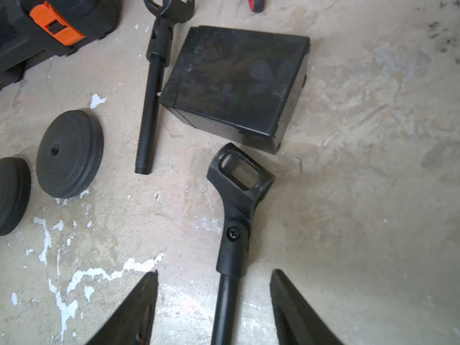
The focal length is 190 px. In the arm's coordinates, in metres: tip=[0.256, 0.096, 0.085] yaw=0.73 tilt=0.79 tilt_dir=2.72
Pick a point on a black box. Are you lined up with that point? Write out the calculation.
Black box: at (236, 83)
Spot straight below the gripper: (240, 263)
Offset right in the picture ≈ 0.008 m, after correcting for the viewing angle (in raw pixels, the point is left of the landing spot)
Offset up in the picture ≈ 0.119 m
Picture right, in the arm's axes = (cos(yaw), sin(yaw)) = (cos(0.73), sin(0.73)) = (0.745, 0.667)
Picture up, in the arm's axes = (-sin(yaw), cos(yaw)) = (-0.667, 0.745)
Move = offset right × picture right + offset up × picture up = 0.008 × (0.745, 0.667) + 0.119 × (-0.667, 0.745) = (-0.073, 0.094) m
Goal = tip + move = (0.256, 0.096) + (-0.073, 0.094) = (0.183, 0.190) m
Length of the move = √((-0.073)² + 0.094²) = 0.119 m
Lined up (within 0.02 m)? 0.119 ≥ 0.02, so no
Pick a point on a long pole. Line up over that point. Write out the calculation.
Long pole: at (231, 239)
Spot straight below the gripper: (240, 263)
Offset right in the picture ≈ -0.006 m
Offset up in the picture ≈ 0.016 m
Picture right, in the arm's axes = (cos(yaw), sin(yaw)) = (cos(0.73), sin(0.73)) = (0.745, 0.667)
Picture up, in the arm's axes = (-sin(yaw), cos(yaw)) = (-0.667, 0.745)
Move = offset right × picture right + offset up × picture up = -0.006 × (0.745, 0.667) + 0.016 × (-0.667, 0.745) = (-0.015, 0.008) m
Goal = tip + move = (0.256, 0.096) + (-0.015, 0.008) = (0.241, 0.104) m
Length of the move = √((-0.015)² + 0.008²) = 0.017 m
Lined up to begin with (within 0.02 m)? 0.017 < 0.02, so yes
